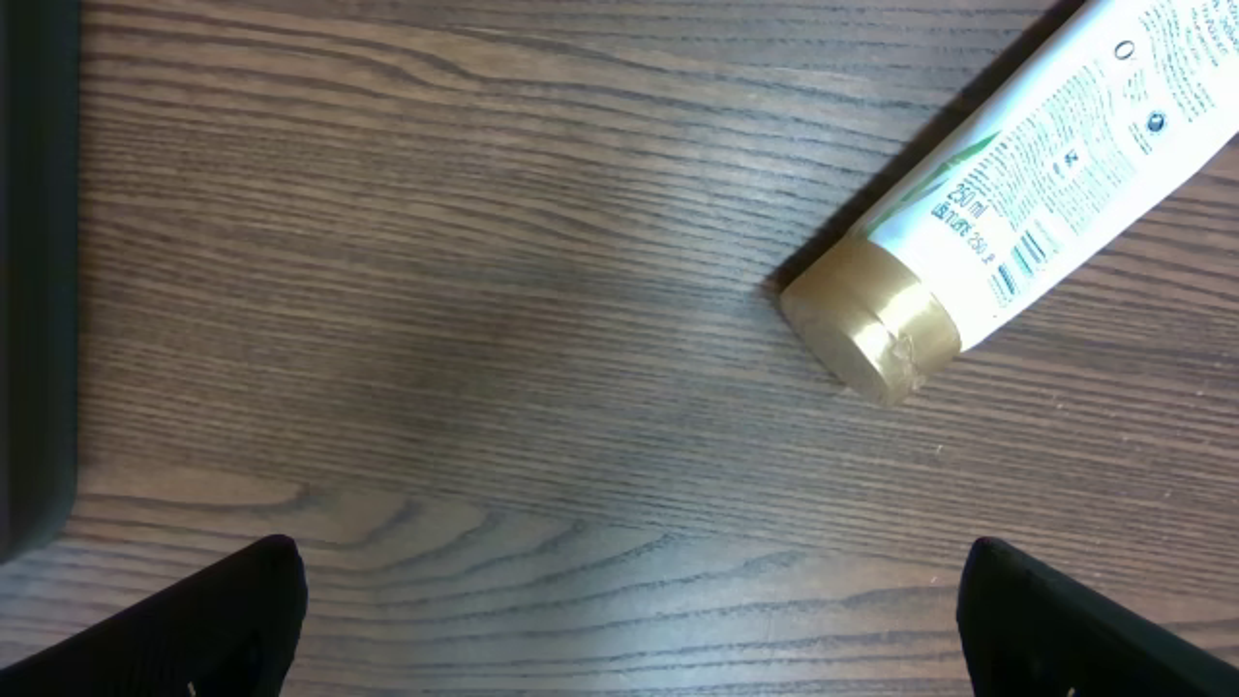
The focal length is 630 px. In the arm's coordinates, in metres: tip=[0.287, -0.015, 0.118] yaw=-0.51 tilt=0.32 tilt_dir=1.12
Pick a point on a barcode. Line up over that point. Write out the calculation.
Barcode: at (1034, 250)
Going straight down, the gripper lands at: (627, 396)
Gap right in the image ≈ 0.113 m
Gap up in the image ≈ 0.052 m
Image right, in the arm's axes = (cos(yaw), sin(yaw)) = (cos(-0.51), sin(-0.51)) = (0.873, -0.488)
Image up, in the arm's axes = (-sin(yaw), cos(yaw)) = (0.488, 0.873)
Move = gap right × image right + gap up × image up = 0.113 × (0.873, -0.488) + 0.052 × (0.488, 0.873) = (0.124, -0.010) m
Goal = tip + move = (0.287, -0.015) + (0.124, -0.010) = (0.411, -0.025) m
Distance to move = √(0.124² + (-0.010)²) = 0.124 m
Lined up before the move (within 0.02 m)? 0.124 ≥ 0.02, so no
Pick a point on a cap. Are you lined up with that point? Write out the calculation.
Cap: at (866, 316)
Going straight down, the gripper lands at: (627, 396)
Gap right in the image ≈ 0.066 m
Gap up in the image ≈ 0.034 m
Image right, in the arm's axes = (cos(yaw), sin(yaw)) = (cos(-0.51), sin(-0.51)) = (0.873, -0.488)
Image up, in the arm's axes = (-sin(yaw), cos(yaw)) = (0.488, 0.873)
Move = gap right × image right + gap up × image up = 0.066 × (0.873, -0.488) + 0.034 × (0.488, 0.873) = (0.074, -0.003) m
Goal = tip + move = (0.287, -0.015) + (0.074, -0.003) = (0.361, -0.018) m
Distance to move = √(0.074² + (-0.003)²) = 0.074 m
Lined up (within 0.02 m)? 0.074 ≥ 0.02, so no
